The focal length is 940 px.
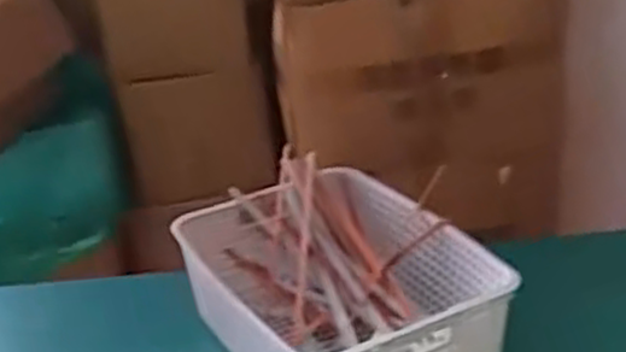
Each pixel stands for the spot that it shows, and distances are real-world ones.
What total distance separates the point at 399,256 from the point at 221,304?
220 mm

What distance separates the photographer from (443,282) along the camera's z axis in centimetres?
107.7

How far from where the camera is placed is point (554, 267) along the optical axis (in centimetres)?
122.5

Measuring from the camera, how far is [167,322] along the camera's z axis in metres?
1.16

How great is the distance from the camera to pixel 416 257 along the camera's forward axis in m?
1.07

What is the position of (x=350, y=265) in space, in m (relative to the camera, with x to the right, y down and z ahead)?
(0.043, 0.105, 1.095)

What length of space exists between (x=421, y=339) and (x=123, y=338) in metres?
0.43

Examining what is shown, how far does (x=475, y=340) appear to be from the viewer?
37.82 inches

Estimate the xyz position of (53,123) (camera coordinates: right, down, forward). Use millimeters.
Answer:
(-569, -116, 2026)

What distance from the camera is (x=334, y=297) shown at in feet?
3.40

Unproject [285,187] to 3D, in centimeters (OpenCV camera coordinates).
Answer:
(-3.5, 1.5, 118.3)

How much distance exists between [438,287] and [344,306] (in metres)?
0.12

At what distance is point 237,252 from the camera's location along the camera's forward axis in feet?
3.83

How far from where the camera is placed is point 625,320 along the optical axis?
123.2 cm

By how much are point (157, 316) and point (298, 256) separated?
0.20 metres

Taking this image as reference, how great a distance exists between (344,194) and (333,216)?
0.04 metres

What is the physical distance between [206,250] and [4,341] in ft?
0.99

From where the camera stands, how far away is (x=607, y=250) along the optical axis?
48.37 inches
